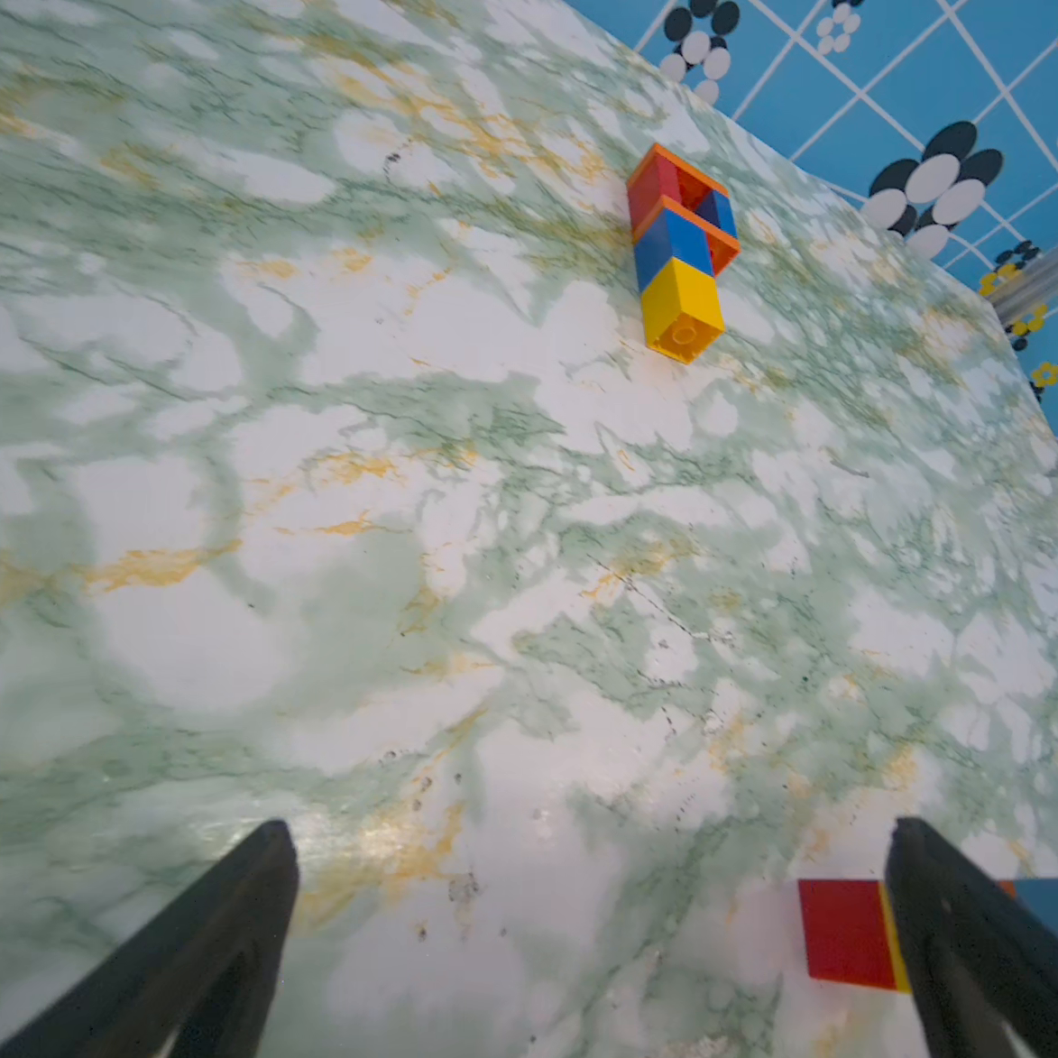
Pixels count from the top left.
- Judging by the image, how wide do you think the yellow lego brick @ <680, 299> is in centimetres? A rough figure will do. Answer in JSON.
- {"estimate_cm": 5}
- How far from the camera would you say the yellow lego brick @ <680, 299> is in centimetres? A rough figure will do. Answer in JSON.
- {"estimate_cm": 33}
